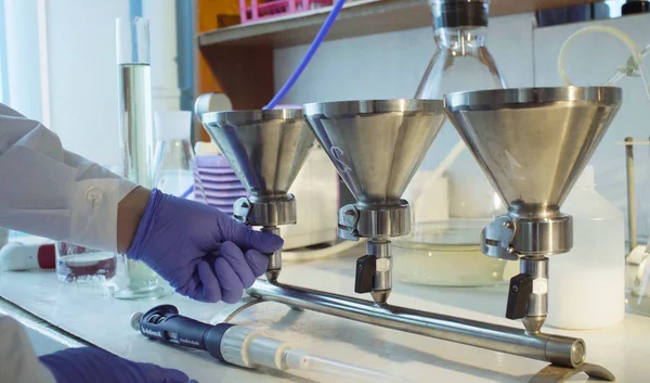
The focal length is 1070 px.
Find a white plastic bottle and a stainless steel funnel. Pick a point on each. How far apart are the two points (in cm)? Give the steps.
White plastic bottle: at (589, 264), depth: about 112.0 cm
Stainless steel funnel: at (532, 174), depth: about 95.9 cm
Offset across the image: about 12.9 cm
Depth offset = 112.0 - 95.9 = 16.1 cm
Distance = sqrt(offset across the image^2 + depth offset^2) = sqrt(12.9^2 + 16.1^2) = 20.6 cm
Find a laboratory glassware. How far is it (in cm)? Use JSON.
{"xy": [135, 137], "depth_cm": 136.9}
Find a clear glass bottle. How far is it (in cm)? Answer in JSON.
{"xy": [173, 152], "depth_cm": 148.1}
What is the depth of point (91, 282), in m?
1.448
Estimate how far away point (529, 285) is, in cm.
97.6
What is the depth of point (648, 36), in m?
1.480
